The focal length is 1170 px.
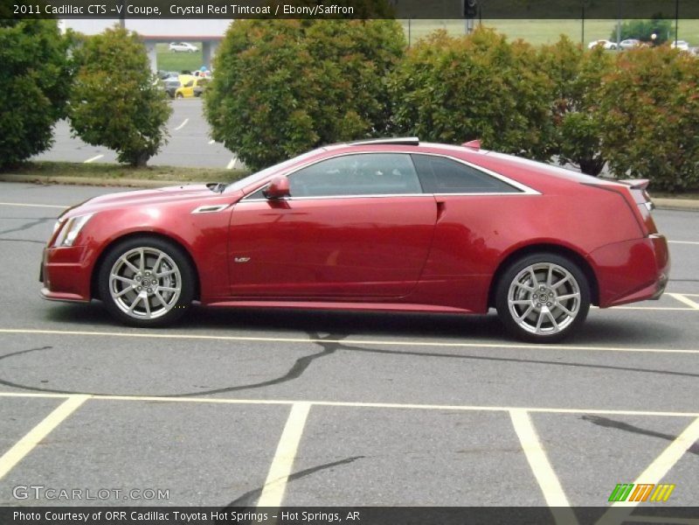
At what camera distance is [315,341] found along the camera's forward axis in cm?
899

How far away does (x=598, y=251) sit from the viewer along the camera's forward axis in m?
9.05

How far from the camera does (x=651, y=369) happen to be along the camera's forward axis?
8.33 m

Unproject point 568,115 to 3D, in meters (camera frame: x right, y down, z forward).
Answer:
(3.83, -2.56, 20.44)

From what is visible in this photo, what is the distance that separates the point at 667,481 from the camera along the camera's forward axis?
226 inches

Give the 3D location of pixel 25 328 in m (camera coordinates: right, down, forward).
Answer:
(-2.53, 0.52, 9.13)

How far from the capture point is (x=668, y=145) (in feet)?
63.8

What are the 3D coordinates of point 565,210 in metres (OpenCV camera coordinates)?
(1.69, -0.41, 9.12)

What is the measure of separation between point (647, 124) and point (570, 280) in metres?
11.3

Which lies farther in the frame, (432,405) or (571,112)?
(571,112)

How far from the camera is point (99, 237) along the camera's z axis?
9.11 m

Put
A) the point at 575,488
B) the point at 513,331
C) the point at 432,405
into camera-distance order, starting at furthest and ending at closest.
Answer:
1. the point at 513,331
2. the point at 432,405
3. the point at 575,488

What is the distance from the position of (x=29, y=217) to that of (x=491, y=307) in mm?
8271

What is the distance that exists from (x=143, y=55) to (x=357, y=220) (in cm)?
1380

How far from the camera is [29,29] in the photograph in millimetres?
21859

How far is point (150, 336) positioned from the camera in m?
8.95

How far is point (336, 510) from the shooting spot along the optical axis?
5219mm

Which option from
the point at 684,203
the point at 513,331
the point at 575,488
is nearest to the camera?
the point at 575,488

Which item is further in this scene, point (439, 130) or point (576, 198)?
point (439, 130)

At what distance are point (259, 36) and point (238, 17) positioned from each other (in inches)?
35.5

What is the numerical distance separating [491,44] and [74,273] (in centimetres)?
1265

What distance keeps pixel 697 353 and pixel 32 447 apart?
516 cm
